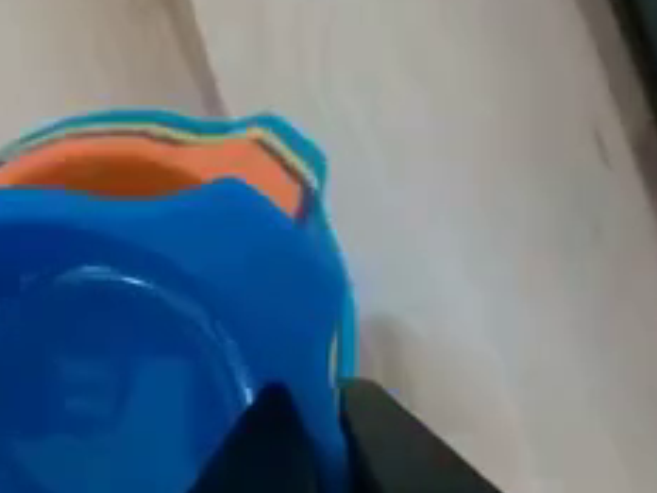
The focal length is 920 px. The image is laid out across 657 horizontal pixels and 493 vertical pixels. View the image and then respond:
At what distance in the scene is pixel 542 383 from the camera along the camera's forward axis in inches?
8.13

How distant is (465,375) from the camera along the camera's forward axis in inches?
8.14

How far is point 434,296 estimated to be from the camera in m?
0.21

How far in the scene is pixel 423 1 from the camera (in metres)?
0.22

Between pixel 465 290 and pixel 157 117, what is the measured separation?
0.264 ft

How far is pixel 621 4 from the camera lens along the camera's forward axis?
0.22 meters

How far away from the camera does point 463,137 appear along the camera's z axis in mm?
215

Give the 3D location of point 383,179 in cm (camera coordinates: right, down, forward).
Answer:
(1.2, -1.5, 21.3)

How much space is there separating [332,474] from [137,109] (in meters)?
0.15

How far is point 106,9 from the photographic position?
0.22 m

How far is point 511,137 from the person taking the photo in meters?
0.21

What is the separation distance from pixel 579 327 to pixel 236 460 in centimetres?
14.1

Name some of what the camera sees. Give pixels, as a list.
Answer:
- blue cup (1, 432)

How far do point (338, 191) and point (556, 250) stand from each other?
1.96 inches

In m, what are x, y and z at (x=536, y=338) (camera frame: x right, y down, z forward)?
(0.045, 0.020, 0.208)
